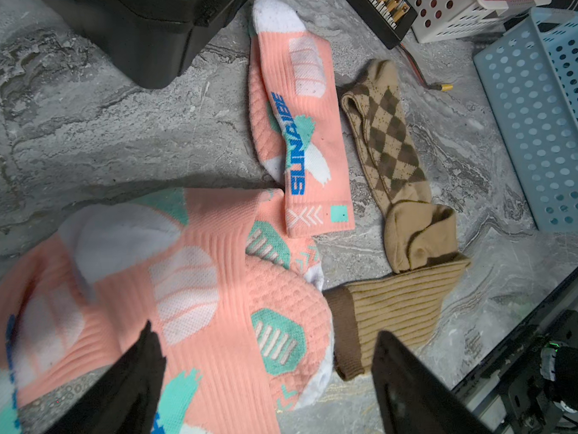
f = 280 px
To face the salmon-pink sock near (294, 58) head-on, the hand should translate twenty-three millimetres to the right and sixty-eight millimetres up.
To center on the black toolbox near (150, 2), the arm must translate left.
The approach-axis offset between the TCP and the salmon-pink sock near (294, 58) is two hundred thirty-three millimetres.
